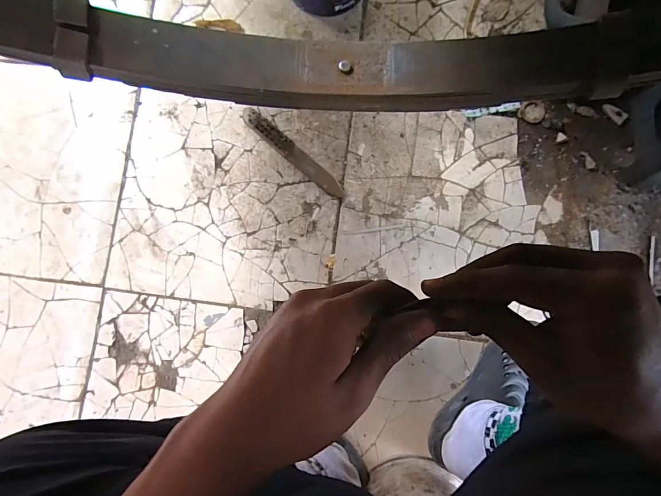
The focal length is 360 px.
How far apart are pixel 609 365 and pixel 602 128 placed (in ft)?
2.093

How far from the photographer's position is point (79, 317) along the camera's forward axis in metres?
0.618

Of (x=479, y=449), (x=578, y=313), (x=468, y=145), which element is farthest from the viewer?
(x=468, y=145)

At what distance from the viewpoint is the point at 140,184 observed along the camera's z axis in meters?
0.645

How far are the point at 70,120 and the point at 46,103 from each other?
0.055 metres

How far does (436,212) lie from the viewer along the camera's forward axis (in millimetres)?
624

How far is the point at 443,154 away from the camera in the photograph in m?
0.631

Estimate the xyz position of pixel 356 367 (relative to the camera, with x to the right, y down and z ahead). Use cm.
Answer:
(1.4, 6.5, 19.2)

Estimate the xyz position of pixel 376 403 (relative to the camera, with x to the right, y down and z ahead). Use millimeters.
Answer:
(76, 256, 586)

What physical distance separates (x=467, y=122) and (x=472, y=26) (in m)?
0.173

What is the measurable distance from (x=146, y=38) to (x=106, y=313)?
471 mm

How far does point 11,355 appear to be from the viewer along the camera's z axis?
0.610m

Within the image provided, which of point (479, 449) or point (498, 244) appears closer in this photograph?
point (479, 449)

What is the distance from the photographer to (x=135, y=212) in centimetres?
64.0

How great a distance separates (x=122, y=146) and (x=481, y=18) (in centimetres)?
68.4

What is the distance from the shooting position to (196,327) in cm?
61.8

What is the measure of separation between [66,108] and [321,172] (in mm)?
482

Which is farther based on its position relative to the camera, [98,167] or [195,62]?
[98,167]

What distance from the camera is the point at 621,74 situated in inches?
13.51

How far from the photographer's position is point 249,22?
25.40 inches

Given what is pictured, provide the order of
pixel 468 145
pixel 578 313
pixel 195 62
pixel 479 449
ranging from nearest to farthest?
pixel 578 313
pixel 195 62
pixel 479 449
pixel 468 145

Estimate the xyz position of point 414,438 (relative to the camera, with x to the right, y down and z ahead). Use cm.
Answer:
(13.7, 30.9, 57.7)

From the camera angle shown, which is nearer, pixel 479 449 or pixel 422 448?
pixel 479 449
